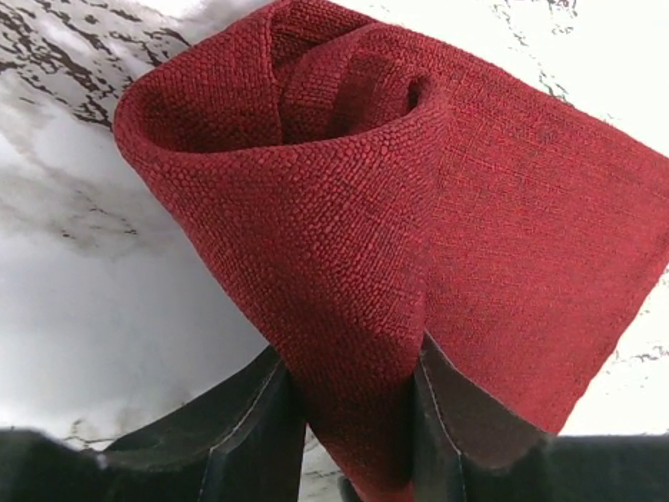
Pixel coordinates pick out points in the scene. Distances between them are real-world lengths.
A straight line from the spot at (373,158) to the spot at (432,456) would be 5.1 centimetres long.
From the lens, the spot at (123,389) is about 13.8 centimetres away.
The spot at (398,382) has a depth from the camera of 11.8 centimetres.
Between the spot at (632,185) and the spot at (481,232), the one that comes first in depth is the spot at (481,232).
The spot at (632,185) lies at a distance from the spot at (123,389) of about 17.5 centimetres.
